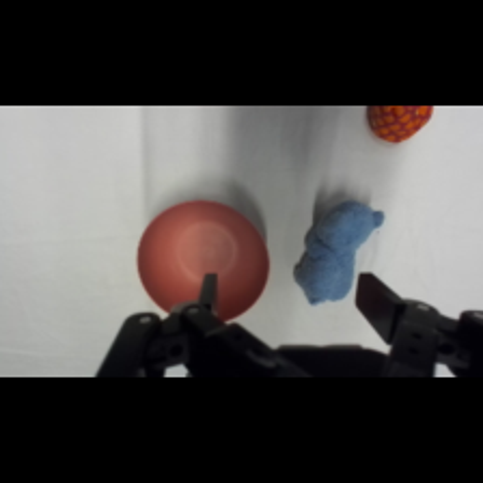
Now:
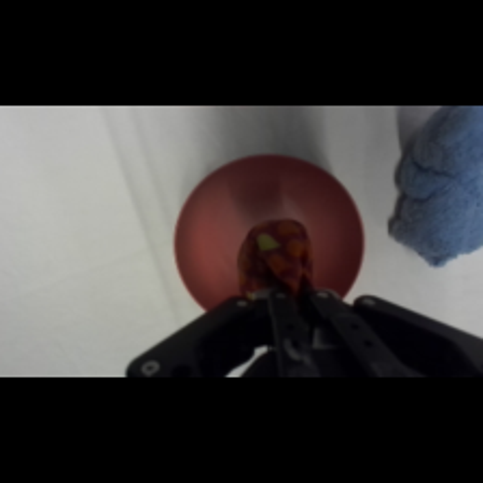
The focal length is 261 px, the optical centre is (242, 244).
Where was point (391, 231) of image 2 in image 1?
[294, 273]
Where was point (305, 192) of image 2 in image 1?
[242, 232]
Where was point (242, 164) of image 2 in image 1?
[202, 204]
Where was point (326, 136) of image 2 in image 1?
[267, 198]
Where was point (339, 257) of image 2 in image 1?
[254, 282]
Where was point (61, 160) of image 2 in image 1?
[65, 153]
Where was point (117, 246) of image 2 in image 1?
[91, 230]
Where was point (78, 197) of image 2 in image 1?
[70, 184]
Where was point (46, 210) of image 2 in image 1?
[39, 185]
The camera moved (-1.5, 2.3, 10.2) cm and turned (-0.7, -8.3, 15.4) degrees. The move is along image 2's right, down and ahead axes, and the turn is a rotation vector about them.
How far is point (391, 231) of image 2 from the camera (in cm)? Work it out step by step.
Same point in image 1: (294, 273)
Lens distortion: small
With the camera's turn undone = (294, 273) rotated by (0.7, 8.3, -15.4) degrees = (340, 250)
Parallax in x = 340 - 391 = -51 px
Pixels from centre = 340 - 242 = 98 px
Depth = (focal length * move right - pixels from centre * move ahead) / parallax = (261 * (-1.5) - 98 * 10.2) / (-51) = (-391.5 - 999.6) / (-51) = -1391.1 / (-51) = 27.3 cm
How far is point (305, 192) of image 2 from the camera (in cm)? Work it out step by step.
Same point in image 1: (242, 232)
Lens distortion: small
With the camera's turn undone = (242, 232) rotated by (0.7, 8.3, -15.4) degrees = (276, 224)
Parallax in y = 224 - 192 = 32 px
Pixels from centre = 224 - 244 = -20 px
Depth = (focal length * move down - pixels from centre * move ahead) / parallax = (261 * 2.3 - (-20) * 10.2) / 32 = (600.3 - (-204)) / 32 = 804.3 / 32 = 25.1 cm
